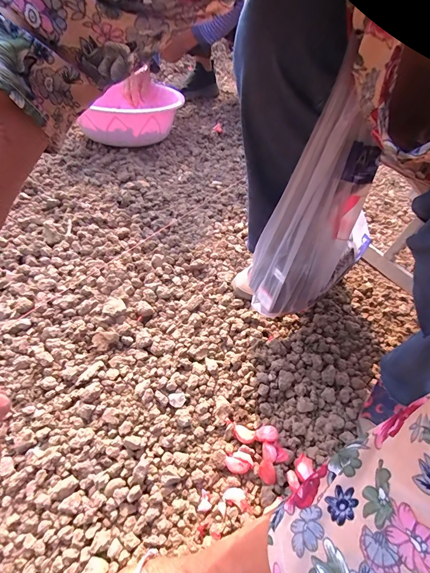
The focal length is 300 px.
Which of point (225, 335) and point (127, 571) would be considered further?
point (225, 335)

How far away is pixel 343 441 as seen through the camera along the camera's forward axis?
0.41m

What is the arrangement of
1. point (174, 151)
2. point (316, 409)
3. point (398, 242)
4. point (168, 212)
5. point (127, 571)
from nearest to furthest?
point (127, 571) → point (316, 409) → point (398, 242) → point (168, 212) → point (174, 151)

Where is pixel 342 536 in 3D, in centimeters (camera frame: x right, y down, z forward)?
(7.5, 14.7, 17.7)

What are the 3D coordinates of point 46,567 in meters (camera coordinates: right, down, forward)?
(-0.174, 0.291, 0.311)

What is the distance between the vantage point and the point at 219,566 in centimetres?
22.9

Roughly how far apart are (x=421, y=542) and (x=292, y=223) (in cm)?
29.1

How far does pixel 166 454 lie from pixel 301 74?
0.44 m

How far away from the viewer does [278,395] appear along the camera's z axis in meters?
0.45

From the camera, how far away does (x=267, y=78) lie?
258mm

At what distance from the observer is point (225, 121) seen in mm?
1128

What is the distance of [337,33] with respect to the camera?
238 millimetres

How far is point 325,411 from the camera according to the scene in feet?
1.44

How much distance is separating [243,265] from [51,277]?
37.4cm

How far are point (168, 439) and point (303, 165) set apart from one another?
371mm

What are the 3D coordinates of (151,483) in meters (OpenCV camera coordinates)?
(-0.077, 0.238, 0.364)

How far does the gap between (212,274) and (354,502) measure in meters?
0.46

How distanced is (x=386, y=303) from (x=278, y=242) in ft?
1.04

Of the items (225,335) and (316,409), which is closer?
(316,409)

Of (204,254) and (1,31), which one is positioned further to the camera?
(204,254)

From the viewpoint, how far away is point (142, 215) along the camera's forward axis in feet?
2.38

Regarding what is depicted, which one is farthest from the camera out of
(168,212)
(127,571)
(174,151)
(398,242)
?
(174,151)

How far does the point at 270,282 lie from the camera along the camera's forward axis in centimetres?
42.0
